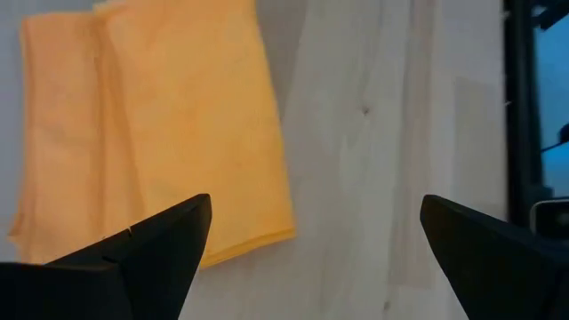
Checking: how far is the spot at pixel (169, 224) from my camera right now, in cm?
Approximately 7.9 centimetres
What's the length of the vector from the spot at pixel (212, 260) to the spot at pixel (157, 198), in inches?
Approximately 2.3 inches
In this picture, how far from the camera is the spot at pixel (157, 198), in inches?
Approximately 8.1 inches
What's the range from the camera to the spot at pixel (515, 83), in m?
Approximately 0.278 metres
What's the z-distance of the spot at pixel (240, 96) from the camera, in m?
Approximately 0.233 metres
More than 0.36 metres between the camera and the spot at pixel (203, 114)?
No
